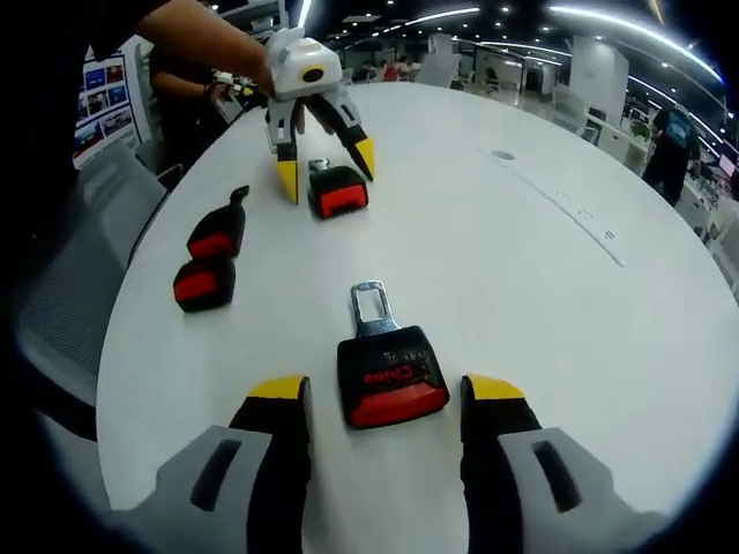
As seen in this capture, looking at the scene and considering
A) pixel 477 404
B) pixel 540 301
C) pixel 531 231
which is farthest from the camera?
pixel 531 231

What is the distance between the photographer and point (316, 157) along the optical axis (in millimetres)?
351

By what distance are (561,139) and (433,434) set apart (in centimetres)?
76.8

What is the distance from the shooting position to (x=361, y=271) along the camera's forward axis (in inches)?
7.06

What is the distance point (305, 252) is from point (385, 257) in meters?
0.068

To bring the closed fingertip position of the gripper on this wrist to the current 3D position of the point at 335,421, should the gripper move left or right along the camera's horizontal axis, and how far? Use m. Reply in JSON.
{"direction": "left", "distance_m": 0.026}

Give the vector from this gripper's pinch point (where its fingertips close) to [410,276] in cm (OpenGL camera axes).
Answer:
(2.0, 5.9, -4.7)

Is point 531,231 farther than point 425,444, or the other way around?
point 531,231

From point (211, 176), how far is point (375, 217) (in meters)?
0.402

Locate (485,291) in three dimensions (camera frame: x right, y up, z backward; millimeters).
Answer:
(76, -13, -158)

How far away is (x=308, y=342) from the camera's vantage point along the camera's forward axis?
0.470 feet

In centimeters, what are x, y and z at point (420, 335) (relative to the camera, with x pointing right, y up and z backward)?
(2.2, -3.0, -11.5)

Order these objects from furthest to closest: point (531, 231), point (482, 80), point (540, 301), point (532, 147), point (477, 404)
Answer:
point (482, 80) > point (532, 147) > point (531, 231) > point (540, 301) > point (477, 404)

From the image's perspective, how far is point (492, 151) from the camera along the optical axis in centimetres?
33.7

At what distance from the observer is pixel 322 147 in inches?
15.22

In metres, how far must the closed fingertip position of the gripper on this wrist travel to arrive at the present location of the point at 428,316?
0.051

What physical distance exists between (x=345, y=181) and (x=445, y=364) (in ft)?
0.577

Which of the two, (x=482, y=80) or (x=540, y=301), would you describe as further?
(x=482, y=80)

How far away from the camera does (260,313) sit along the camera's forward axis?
6.30 inches

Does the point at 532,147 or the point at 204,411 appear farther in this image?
the point at 532,147

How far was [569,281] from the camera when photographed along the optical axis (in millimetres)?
155

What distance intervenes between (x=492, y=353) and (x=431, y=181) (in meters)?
0.207

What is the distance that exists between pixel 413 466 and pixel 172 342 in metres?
0.198

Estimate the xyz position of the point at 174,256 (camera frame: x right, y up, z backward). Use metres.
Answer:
(-0.243, 0.020, -0.220)

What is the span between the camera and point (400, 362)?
4.18 inches

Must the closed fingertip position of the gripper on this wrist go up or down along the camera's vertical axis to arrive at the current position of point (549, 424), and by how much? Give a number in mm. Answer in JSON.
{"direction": "down", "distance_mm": 23}

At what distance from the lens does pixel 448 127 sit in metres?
0.437
